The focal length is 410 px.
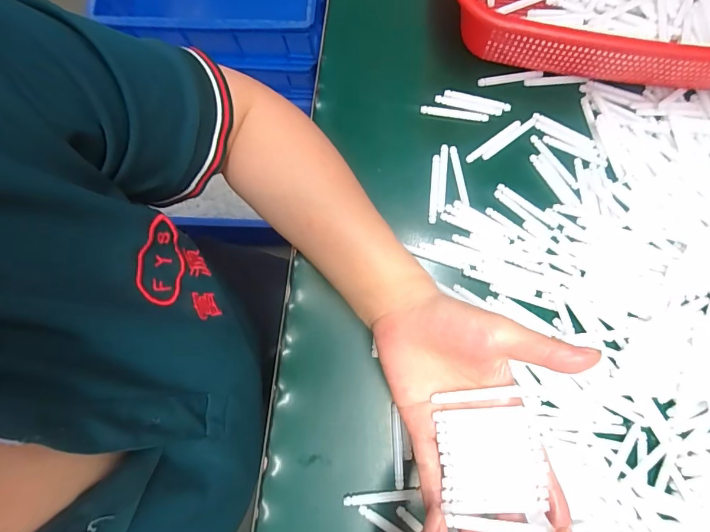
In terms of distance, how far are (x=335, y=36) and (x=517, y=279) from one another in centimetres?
27.1

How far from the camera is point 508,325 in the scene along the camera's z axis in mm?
226

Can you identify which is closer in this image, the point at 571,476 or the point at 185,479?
the point at 185,479

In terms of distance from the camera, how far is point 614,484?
285mm

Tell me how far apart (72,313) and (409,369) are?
17.6cm

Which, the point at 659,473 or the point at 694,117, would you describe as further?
the point at 694,117

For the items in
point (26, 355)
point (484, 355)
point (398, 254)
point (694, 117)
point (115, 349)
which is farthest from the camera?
point (694, 117)

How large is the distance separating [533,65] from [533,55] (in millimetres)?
14

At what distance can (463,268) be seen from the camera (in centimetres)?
32.5

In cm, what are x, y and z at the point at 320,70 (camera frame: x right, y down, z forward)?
(-2.9, -17.2, 36.5)

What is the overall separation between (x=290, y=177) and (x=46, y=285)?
0.150 metres

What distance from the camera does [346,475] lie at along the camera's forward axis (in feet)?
0.995

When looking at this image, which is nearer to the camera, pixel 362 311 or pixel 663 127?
pixel 362 311

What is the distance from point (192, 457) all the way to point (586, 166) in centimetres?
36.3

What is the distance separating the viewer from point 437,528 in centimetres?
21.8

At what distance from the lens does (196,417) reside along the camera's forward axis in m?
0.247

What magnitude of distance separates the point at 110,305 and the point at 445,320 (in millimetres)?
173

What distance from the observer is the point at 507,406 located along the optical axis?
233 mm

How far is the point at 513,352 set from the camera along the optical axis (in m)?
0.223

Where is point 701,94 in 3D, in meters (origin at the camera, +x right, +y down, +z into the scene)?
(0.304, -0.151, 0.334)

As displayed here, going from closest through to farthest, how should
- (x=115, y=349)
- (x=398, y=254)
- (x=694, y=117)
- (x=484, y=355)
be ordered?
(x=115, y=349) → (x=484, y=355) → (x=398, y=254) → (x=694, y=117)

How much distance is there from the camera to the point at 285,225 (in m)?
0.300

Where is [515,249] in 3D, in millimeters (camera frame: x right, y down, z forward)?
(131, -13, 323)
